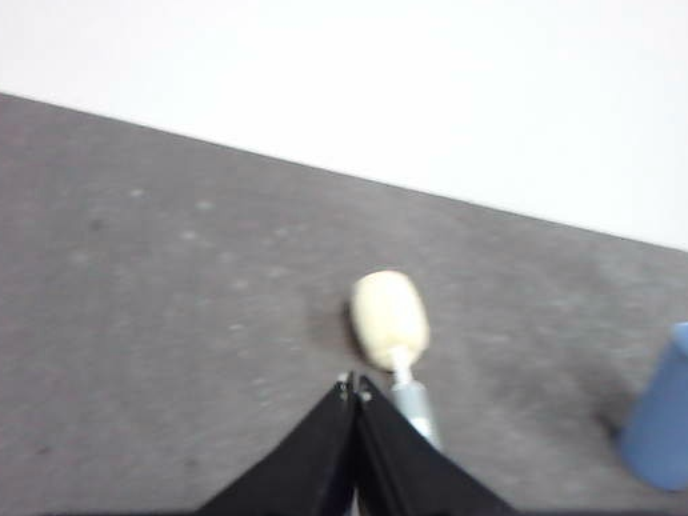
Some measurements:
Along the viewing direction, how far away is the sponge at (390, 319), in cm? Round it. 45
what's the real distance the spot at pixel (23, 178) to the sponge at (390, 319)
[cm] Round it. 35
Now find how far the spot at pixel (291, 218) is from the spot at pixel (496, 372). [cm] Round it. 27
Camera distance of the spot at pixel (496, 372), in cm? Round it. 51
